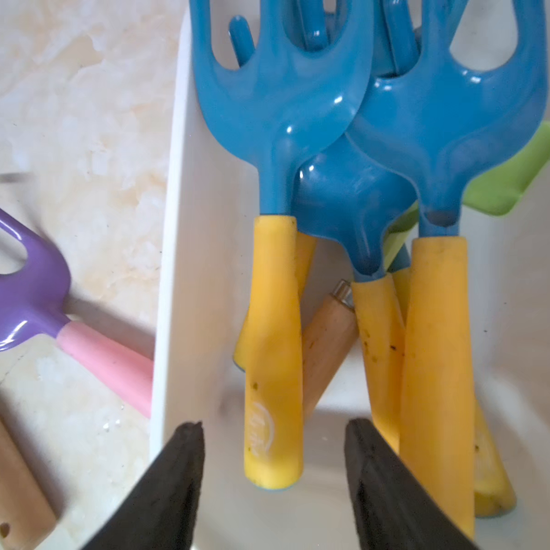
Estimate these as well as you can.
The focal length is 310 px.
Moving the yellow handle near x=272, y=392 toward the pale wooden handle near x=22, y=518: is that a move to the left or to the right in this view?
left
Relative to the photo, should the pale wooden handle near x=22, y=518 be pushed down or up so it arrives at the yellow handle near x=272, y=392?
up
